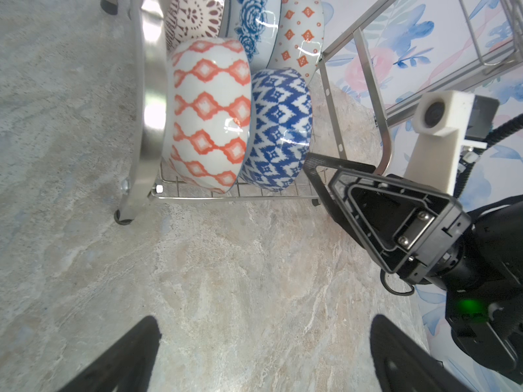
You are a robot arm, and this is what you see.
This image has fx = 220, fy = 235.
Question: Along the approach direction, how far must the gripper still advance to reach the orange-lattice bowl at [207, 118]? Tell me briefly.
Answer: Approx. 0.080 meters.

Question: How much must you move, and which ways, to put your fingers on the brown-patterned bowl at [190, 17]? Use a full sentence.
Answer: Move the gripper 0.060 meters left, 0.131 meters up and 0.158 meters forward.

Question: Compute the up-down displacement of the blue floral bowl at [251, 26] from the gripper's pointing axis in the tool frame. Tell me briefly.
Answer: Target offset 0.130 meters up.

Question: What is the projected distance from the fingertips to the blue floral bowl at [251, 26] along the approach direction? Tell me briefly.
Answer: That'd be 0.190 meters.

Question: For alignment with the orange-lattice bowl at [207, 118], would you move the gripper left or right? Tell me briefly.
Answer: I'm going with left.

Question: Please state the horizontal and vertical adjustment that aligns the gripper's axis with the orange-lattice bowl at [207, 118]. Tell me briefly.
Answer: The gripper should go 0.036 meters left and 0.069 meters up.

